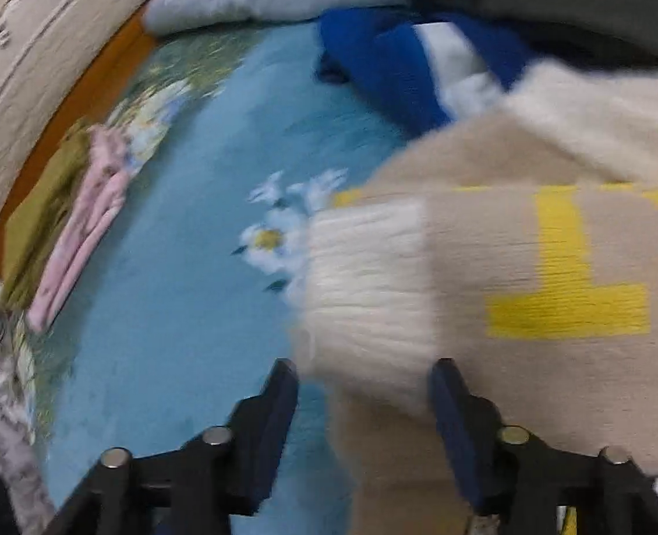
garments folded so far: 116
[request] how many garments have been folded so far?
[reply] 116 garments have been folded so far.
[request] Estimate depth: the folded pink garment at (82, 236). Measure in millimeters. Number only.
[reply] 432
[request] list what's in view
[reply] beige and cream knit garment, blue floral cloth, pink and olive folded clothes, blue and white garment, grey fabric, two black gripper jaws
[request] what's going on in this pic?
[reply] A black two-part gripper is over a beige knit garment with yellow markings, on a blue floral cloth with other clothes around it.
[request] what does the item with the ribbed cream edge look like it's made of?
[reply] It looks like a knitted fabric.
